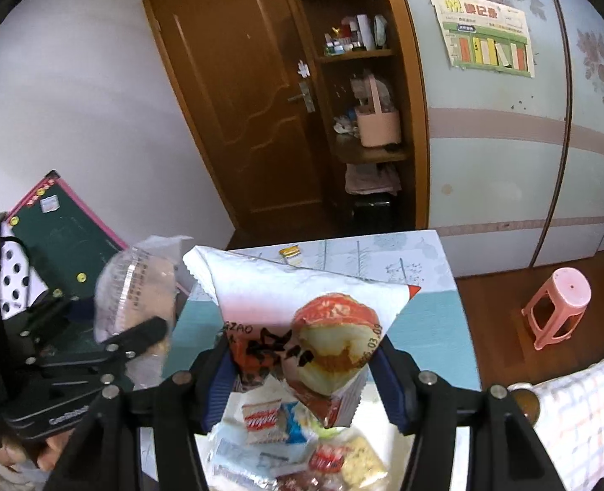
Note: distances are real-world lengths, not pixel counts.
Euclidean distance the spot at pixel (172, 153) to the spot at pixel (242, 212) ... 73.0 centimeters
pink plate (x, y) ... not visible
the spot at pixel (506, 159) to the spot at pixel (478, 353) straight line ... 83.2 centimeters
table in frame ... yes
